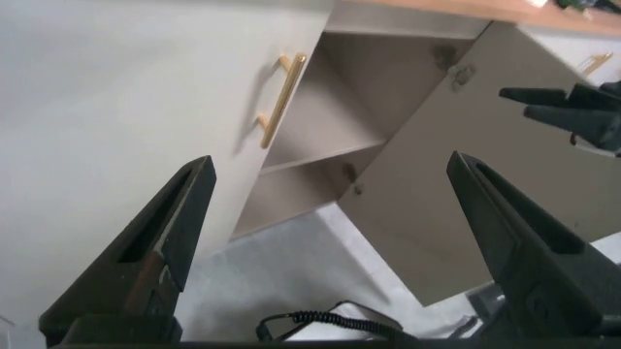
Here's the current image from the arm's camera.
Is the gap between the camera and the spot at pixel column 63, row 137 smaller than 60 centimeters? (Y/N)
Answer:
Y
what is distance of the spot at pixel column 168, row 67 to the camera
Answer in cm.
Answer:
It's about 25.1 centimeters away.
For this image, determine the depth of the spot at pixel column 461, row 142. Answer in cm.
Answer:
It's roughly 63.5 centimeters from the lens.
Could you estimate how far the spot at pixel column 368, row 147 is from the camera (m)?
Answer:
Close to 0.744 meters.
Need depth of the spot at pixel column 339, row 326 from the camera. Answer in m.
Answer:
Somewhere near 0.637 meters.
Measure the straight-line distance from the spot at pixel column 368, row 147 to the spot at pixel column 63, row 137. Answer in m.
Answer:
It comes to 0.597 meters.
